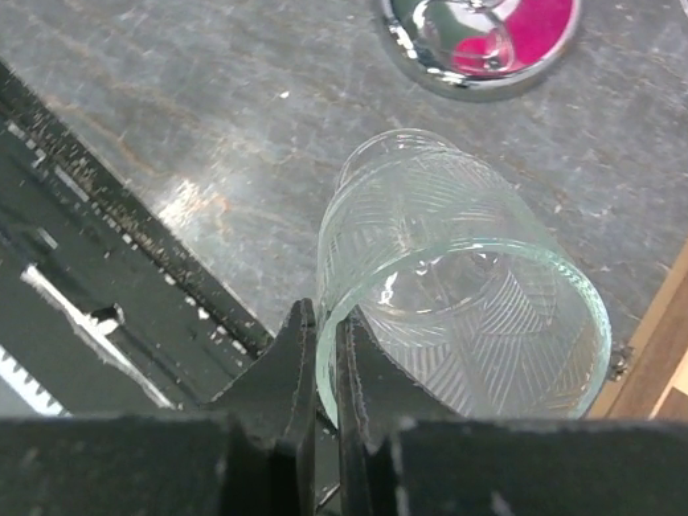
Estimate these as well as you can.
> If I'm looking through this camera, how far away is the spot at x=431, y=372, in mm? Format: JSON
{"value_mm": 162}
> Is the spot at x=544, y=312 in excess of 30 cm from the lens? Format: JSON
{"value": false}
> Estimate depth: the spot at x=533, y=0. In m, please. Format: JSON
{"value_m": 0.396}
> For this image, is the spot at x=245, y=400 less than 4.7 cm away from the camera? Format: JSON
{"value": false}
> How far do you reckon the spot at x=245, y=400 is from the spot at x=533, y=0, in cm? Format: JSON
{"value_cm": 39.9}
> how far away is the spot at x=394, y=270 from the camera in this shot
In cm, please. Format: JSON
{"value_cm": 12.3}
